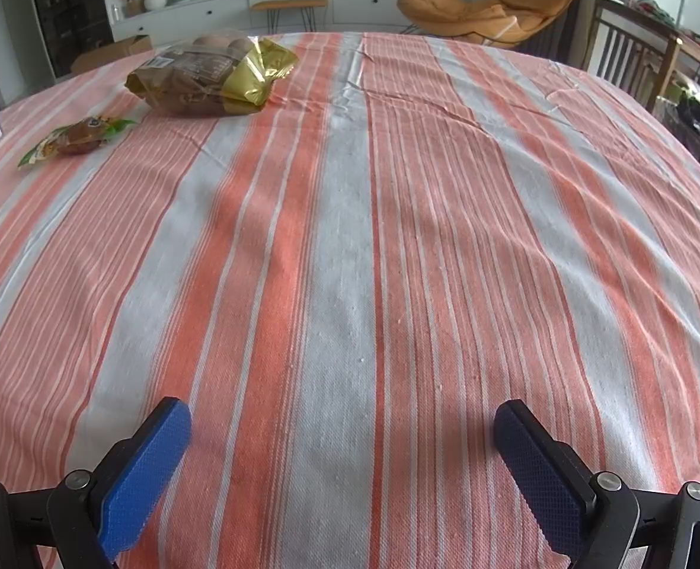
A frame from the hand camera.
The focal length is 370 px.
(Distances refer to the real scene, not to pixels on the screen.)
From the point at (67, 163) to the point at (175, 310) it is 0.215 meters.
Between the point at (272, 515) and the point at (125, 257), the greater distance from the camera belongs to the point at (125, 257).
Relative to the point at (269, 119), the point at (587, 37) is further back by 1.217 meters.
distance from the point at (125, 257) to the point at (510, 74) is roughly 0.417 meters
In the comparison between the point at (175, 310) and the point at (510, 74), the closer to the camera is the point at (175, 310).
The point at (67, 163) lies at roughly 0.226 meters from the camera.
